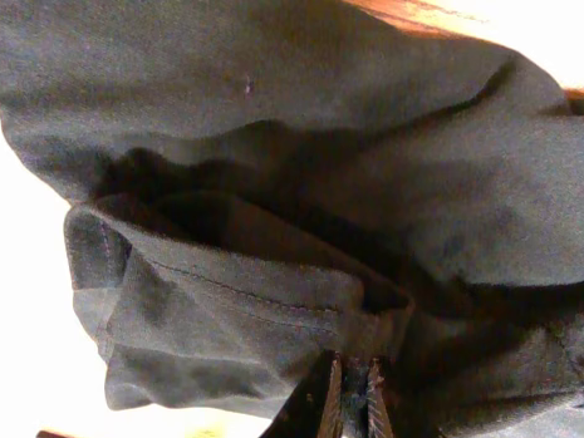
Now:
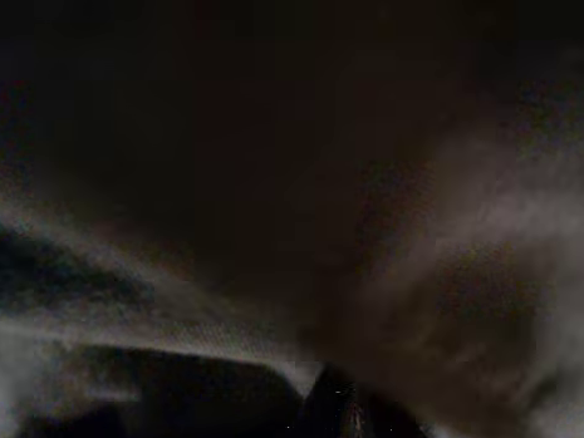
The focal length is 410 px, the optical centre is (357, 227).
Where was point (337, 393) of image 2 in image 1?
on the gripper
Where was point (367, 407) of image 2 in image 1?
on the gripper
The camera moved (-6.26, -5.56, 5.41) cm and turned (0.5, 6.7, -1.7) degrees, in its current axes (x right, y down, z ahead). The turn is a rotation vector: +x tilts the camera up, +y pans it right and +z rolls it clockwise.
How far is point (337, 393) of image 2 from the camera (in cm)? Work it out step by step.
Same point in image 1: it moves with the camera, so can't triangulate
Depth ~ 7.1 cm
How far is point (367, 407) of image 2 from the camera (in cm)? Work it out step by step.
Same point in image 1: it moves with the camera, so can't triangulate
Depth ~ 6.6 cm
